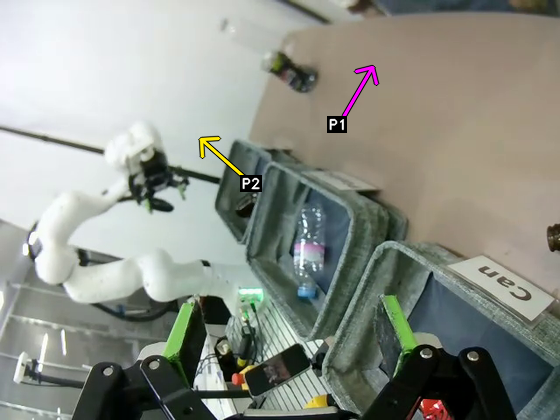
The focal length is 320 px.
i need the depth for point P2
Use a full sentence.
The distance from the camera to point P2 is 1.433 metres.
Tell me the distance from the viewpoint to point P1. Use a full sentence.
In camera coordinates, point P1 has a depth of 0.547 metres.
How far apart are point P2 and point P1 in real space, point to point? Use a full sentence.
The segment joining point P2 and point P1 has a length of 1.043 metres.
